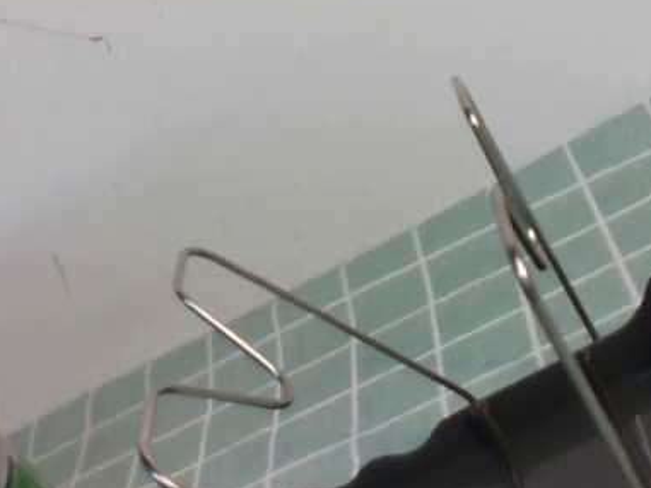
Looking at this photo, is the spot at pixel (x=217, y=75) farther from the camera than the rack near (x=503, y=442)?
yes
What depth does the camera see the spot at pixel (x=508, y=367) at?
45.0 cm
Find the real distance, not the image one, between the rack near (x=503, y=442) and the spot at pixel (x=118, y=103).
30.4 cm
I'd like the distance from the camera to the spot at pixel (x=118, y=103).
59.1 cm
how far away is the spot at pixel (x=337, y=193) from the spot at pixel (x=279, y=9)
12.1 cm
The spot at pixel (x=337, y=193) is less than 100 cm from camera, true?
yes
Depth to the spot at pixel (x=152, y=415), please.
55.9 cm
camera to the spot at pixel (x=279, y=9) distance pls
57.1 cm
